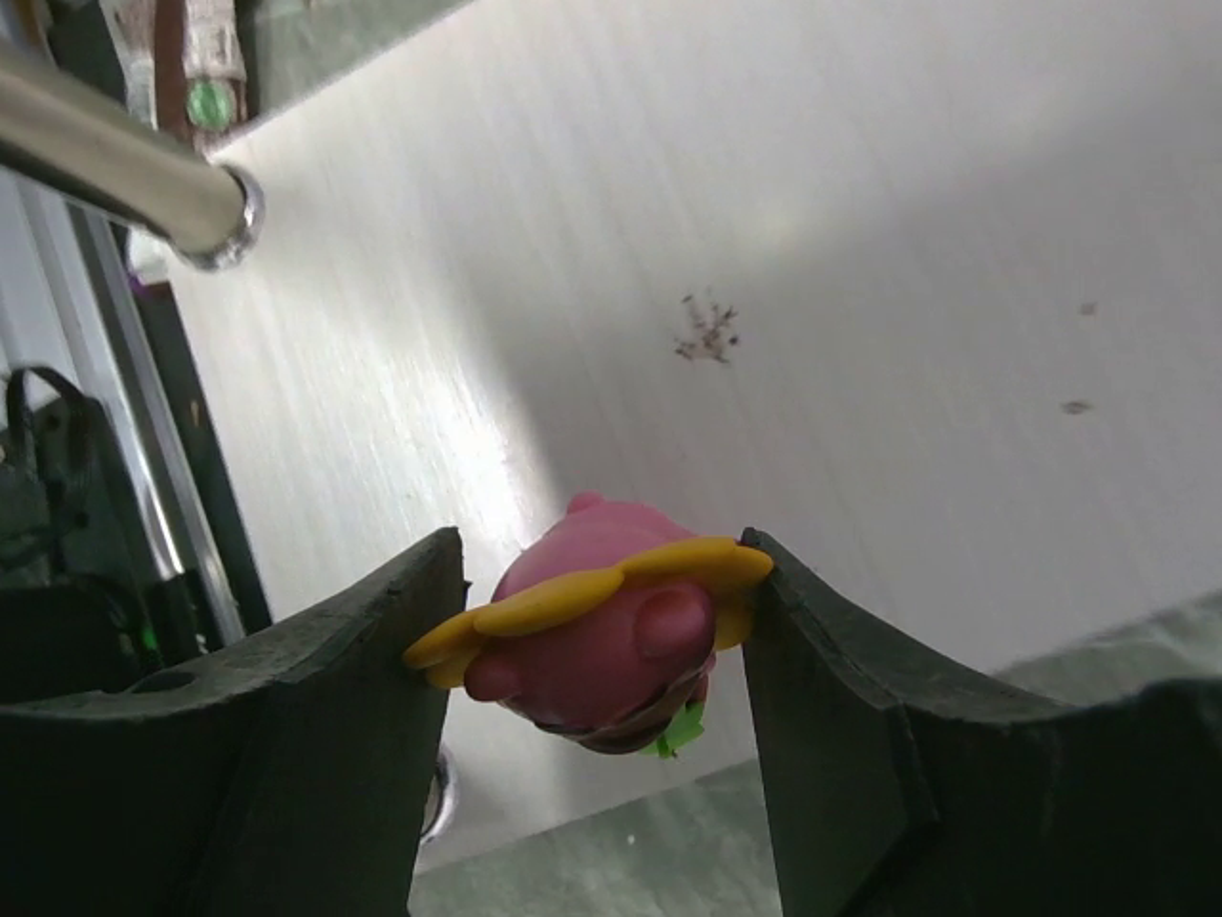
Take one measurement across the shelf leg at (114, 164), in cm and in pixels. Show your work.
Physical span ≈ 2.2 cm
Edges: (92, 205), (138, 121)
Span in pixels = sqrt((138 - 92)^2 + (205 - 121)^2) = 96 px
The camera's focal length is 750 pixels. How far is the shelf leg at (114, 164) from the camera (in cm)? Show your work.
Depth = focal length * physical span / span in pixels = 750 * 2.2 / 96 = 17.2 cm
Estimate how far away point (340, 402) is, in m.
0.19
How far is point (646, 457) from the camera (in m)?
0.17
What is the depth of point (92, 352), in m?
0.29
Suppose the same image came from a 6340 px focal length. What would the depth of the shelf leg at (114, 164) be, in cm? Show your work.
Depth = focal length * physical span / span in pixels = 6340 * 2.2 / 96 = 145.3 cm
